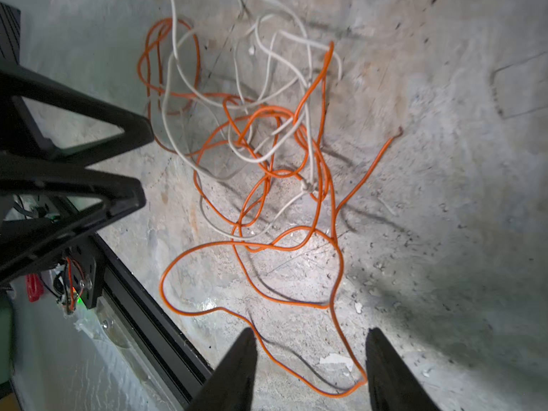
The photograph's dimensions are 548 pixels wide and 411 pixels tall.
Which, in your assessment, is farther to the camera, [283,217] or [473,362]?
[283,217]

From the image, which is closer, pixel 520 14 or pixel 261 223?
pixel 520 14

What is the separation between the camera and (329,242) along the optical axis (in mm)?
132

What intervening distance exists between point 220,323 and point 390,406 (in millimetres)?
154

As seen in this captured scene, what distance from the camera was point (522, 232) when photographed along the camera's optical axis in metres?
0.08

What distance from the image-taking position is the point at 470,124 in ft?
0.29

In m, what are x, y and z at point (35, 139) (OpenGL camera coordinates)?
(-0.135, 0.036, -0.161)

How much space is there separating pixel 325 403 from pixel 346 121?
0.15 meters

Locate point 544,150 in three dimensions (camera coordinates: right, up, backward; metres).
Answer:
(0.100, 0.019, -0.075)

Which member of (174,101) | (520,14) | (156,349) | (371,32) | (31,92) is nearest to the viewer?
(520,14)

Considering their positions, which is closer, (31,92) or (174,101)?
(31,92)

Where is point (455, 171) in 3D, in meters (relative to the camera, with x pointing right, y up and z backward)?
(0.078, 0.013, -0.093)

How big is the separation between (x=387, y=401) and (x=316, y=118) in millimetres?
118

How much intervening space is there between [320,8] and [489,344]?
172 mm

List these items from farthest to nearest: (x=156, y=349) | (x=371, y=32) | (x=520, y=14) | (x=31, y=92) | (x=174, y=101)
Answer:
(x=156, y=349) > (x=174, y=101) > (x=31, y=92) > (x=371, y=32) > (x=520, y=14)

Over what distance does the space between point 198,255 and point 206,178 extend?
0.195 ft

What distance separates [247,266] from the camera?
6.79 inches

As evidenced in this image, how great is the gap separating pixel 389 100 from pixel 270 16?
90mm

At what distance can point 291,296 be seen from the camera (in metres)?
0.15

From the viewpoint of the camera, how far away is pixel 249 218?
0.552ft

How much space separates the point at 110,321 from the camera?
298 millimetres

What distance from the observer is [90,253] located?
1.001 feet

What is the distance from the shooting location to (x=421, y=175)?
3.97 inches
